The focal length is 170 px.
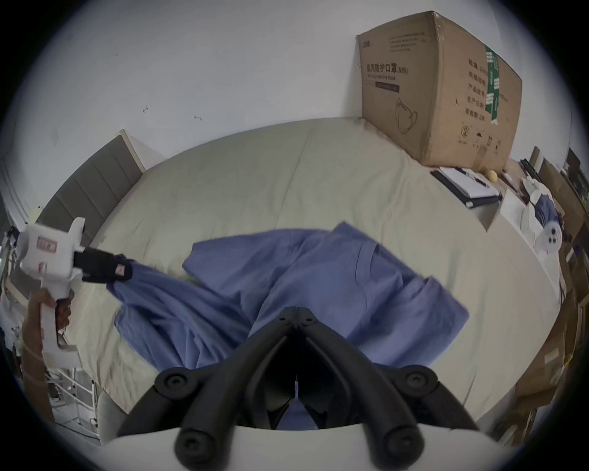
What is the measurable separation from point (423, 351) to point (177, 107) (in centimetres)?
131.1

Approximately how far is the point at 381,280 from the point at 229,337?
0.210 m

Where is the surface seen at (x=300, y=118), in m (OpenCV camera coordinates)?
(0.032, -0.645, 0.819)

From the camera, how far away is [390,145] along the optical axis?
50.1 cm

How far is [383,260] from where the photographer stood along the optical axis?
0.746ft

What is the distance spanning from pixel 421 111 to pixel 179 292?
0.723 meters

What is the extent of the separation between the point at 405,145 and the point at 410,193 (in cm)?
29.4

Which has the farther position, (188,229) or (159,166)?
(159,166)

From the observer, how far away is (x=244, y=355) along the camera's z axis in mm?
59

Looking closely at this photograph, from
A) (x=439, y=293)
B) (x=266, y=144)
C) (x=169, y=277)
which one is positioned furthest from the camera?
(x=266, y=144)

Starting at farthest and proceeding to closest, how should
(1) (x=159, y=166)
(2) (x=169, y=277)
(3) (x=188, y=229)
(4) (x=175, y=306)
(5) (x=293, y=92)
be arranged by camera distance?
(1) (x=159, y=166), (5) (x=293, y=92), (3) (x=188, y=229), (2) (x=169, y=277), (4) (x=175, y=306)

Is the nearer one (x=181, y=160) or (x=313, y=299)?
(x=313, y=299)

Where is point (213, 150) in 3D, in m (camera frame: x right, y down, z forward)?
(-0.375, -0.397, 0.698)

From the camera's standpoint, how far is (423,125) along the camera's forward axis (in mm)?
350

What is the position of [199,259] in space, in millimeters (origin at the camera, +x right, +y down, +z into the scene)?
(-170, 43, 284)

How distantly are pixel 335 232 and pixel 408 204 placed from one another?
180 mm

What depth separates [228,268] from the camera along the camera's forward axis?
0.261m

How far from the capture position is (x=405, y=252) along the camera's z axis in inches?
9.61

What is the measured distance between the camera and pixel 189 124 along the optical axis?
2.523ft

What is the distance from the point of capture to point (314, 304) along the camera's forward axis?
193mm

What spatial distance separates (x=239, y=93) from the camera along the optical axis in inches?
27.02

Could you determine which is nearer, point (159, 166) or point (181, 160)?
point (181, 160)

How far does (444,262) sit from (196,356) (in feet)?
1.326
